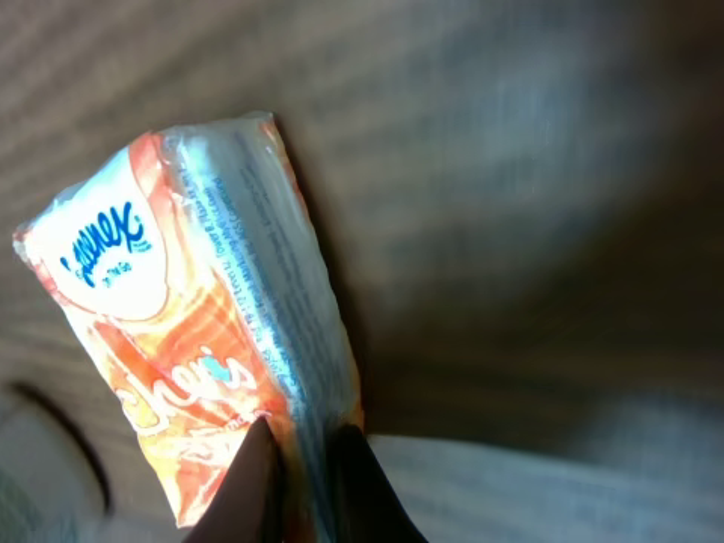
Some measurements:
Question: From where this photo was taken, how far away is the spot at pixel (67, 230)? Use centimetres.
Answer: 8.8 cm.

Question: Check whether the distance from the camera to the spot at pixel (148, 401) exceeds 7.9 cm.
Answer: Yes

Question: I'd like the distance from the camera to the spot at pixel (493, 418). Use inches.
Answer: Roughly 3.5 in.

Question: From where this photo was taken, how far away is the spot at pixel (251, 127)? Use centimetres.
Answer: Its depth is about 7.9 cm.

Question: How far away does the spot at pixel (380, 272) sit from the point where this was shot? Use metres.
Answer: Approximately 0.087 m.

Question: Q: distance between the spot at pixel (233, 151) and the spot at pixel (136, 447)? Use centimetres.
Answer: Somewhere around 11.5 cm.

